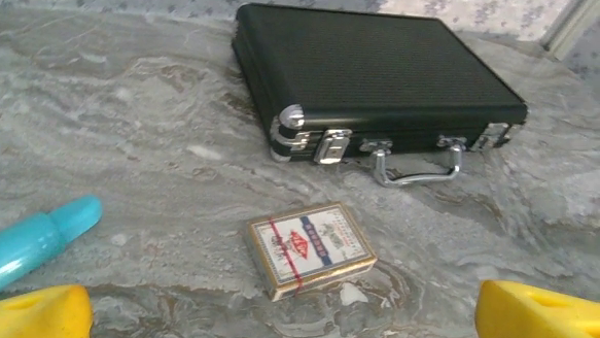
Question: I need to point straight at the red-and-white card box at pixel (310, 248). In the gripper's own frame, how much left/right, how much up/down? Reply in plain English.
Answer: You'd move 0.9 inches to the right and 4.9 inches down.

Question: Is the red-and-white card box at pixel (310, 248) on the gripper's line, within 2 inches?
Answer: No

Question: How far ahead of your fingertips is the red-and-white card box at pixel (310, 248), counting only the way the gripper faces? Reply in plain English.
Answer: Approximately 7.0 inches.

